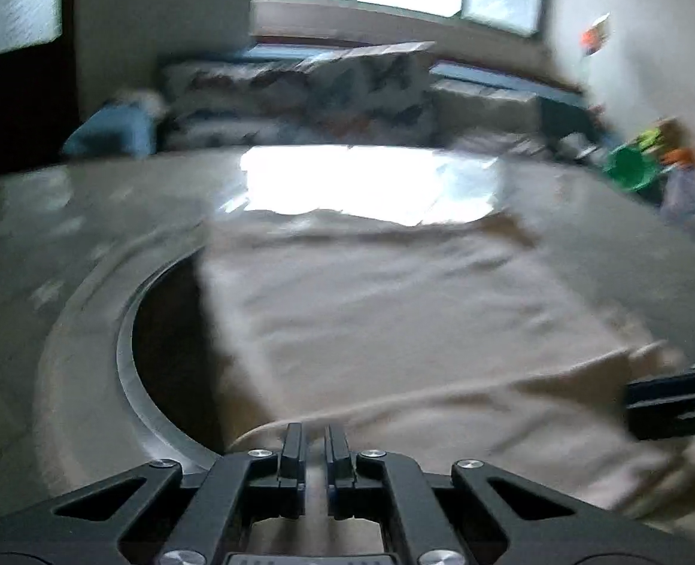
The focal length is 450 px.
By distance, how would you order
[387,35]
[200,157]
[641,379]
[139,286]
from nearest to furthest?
[641,379] < [139,286] < [200,157] < [387,35]

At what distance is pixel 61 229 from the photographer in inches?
13.20

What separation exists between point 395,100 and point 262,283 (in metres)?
1.74

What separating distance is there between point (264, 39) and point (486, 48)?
1.55 meters

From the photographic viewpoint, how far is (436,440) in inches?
6.79

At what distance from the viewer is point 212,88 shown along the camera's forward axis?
158.5cm

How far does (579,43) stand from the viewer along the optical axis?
7.989 feet

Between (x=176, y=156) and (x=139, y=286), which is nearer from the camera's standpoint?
(x=139, y=286)

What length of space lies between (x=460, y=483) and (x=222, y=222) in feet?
1.04

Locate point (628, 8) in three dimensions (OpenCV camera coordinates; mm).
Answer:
(1737, -1718, 1935)

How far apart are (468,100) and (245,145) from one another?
1.06 m

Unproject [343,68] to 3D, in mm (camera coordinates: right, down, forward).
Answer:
(-2, -897, 1713)

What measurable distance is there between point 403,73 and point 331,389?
1.87 metres

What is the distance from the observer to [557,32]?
260.4 centimetres

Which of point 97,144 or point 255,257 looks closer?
point 255,257

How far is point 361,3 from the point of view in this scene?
2.35 meters

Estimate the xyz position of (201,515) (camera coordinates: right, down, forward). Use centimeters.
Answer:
(-2.8, 4.4, 7.3)

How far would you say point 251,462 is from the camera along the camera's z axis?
0.349 feet

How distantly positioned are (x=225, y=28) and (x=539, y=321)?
194.8 cm

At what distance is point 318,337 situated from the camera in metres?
0.24

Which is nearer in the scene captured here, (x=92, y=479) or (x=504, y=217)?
(x=92, y=479)

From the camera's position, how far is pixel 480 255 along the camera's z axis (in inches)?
13.89

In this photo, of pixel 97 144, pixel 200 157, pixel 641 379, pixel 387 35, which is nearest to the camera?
pixel 641 379
